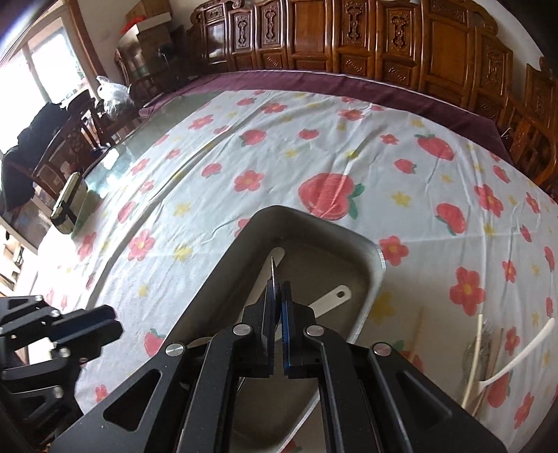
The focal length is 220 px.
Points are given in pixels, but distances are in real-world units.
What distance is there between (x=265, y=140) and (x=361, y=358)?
353 mm

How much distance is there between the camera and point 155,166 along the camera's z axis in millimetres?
381

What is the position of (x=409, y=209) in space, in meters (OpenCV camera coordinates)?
(0.164, -0.031, 0.230)

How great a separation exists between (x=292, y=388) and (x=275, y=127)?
1.306 ft

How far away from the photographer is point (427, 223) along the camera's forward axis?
21.6 cm

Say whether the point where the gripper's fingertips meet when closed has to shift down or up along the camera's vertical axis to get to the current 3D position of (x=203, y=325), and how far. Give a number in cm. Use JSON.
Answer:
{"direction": "down", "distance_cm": 4.7}

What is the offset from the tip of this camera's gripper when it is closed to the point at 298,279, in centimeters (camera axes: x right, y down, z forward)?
(1.9, 0.7, 7.9)

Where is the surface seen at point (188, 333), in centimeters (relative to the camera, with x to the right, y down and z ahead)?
(-7.8, 8.6, 16.3)

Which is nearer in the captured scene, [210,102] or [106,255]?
[106,255]

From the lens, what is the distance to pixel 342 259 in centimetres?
20.6

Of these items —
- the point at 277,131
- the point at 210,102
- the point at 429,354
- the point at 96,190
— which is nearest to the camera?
the point at 429,354

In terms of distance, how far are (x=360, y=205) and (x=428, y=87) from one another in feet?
3.101

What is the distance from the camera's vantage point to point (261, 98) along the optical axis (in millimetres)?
466

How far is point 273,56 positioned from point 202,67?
2.147 ft

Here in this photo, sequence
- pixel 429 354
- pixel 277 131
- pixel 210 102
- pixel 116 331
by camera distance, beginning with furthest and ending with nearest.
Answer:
pixel 210 102 → pixel 277 131 → pixel 429 354 → pixel 116 331

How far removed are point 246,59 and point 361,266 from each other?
1.433m

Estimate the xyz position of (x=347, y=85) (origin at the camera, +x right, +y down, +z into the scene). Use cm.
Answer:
(28.7, -61.7, 69.8)

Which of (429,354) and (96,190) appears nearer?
(429,354)

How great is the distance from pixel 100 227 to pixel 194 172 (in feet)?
0.752

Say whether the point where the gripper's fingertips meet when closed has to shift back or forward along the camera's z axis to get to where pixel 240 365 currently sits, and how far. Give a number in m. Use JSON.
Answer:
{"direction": "back", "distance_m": 0.063}

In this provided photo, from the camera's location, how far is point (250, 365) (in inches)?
2.60

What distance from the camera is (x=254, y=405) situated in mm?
150

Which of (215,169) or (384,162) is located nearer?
(384,162)

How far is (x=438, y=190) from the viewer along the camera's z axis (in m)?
0.238

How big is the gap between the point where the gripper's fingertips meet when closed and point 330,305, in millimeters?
83

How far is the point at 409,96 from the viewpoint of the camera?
0.618 metres

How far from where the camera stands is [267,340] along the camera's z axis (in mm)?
77
